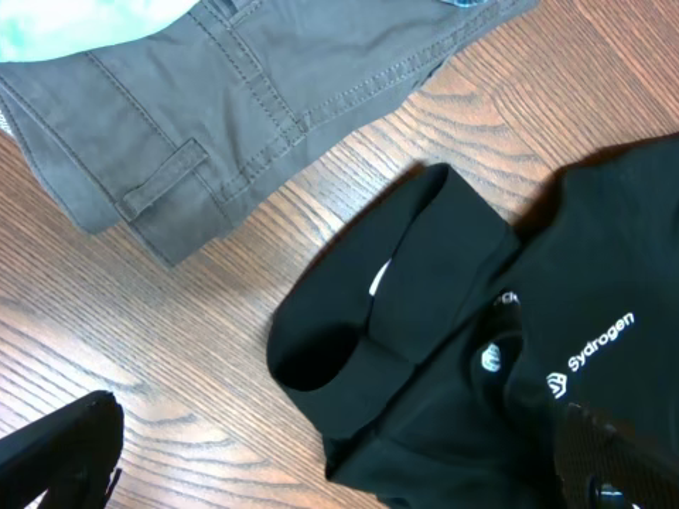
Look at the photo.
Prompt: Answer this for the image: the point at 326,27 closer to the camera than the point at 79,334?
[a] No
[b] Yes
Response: [b] Yes

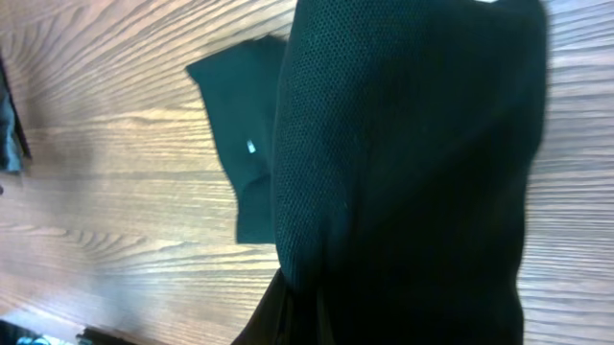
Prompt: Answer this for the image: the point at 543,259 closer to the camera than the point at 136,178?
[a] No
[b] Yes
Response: [b] Yes

